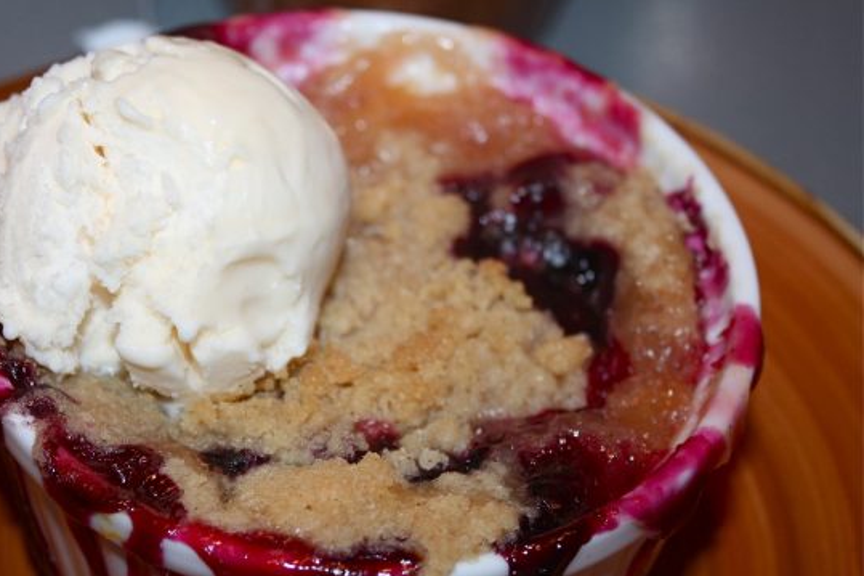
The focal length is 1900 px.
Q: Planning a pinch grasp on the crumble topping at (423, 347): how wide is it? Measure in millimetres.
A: 75 millimetres
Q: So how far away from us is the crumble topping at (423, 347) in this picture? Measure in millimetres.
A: 250 millimetres
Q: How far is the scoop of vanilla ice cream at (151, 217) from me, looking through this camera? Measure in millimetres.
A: 231 millimetres
